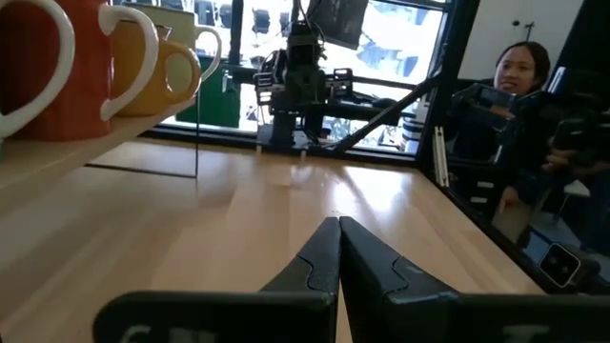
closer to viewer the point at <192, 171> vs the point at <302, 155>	point at <192, 171>
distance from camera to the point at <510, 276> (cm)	41.3
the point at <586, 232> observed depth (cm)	235.4
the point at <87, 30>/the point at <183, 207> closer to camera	point at <87, 30>
